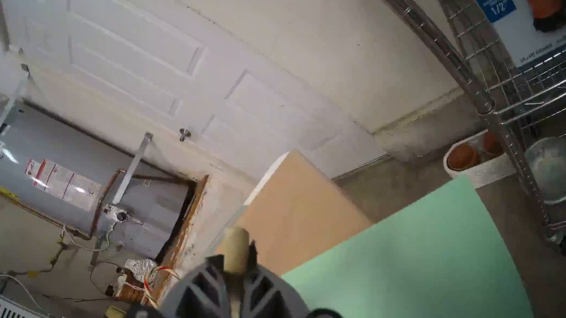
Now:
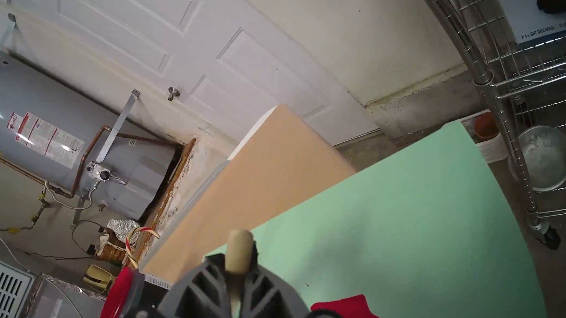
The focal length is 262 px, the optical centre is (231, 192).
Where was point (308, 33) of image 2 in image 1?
[310, 70]
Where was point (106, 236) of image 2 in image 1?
[124, 276]
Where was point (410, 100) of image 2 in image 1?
[417, 124]
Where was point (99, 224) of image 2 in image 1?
[117, 264]
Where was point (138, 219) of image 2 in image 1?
[155, 258]
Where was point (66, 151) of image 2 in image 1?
[83, 195]
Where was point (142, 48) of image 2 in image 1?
[153, 94]
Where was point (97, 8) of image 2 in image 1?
[108, 58]
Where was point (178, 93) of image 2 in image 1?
[189, 134]
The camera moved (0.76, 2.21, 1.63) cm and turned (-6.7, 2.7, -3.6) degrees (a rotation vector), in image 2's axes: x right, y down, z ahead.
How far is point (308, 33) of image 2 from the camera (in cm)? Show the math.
Match in image 1: (310, 70)
Lens distortion: too large to triangulate
Depth ≈ 85.7 cm
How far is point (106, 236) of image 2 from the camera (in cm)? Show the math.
Match in image 1: (124, 276)
Lens distortion: small
Without the rotation = (124, 276) rotated by (6.7, -2.7, 3.6) degrees = (109, 238)
Disparity in x = 109 − 106 = 3 px, too small to triangulate
Depth ≈ 171.3 cm
